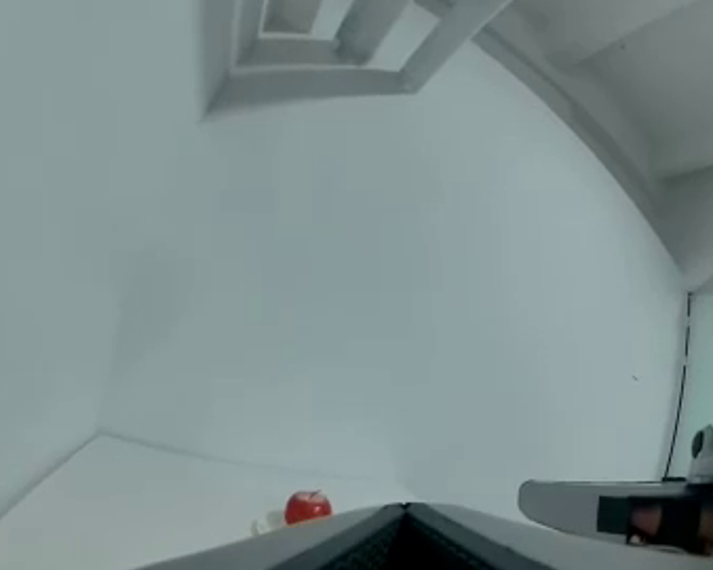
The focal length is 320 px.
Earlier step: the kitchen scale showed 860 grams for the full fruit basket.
ok so the spot at pixel (190, 328) and the spot at pixel (323, 254), which one is further away from the camera in this shot
The spot at pixel (323, 254)
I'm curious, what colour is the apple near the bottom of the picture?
The apple is red.
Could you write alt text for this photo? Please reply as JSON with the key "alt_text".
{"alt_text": "Wide-angle view from a gripper, with a piece of fruit resting on a pale surface in front of a plain wall."}
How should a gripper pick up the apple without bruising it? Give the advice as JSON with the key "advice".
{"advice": "Close gently around the middle of the apple, use only enough force to stop it slipping, and set it down softly."}
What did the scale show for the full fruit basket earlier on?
The scale showed 860 grams for the full fruit basket.
I want the one farther from the camera, the apple at (311, 507) or the spot at pixel (697, 241).
The spot at pixel (697, 241)
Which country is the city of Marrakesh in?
Marrakesh is in Morocco.
Of the two, the spot at pixel (657, 104) and the spot at pixel (201, 169), which is closest to the camera?
The spot at pixel (201, 169)
I want to know how far the spot at pixel (418, 442) is from the camera.
833 millimetres
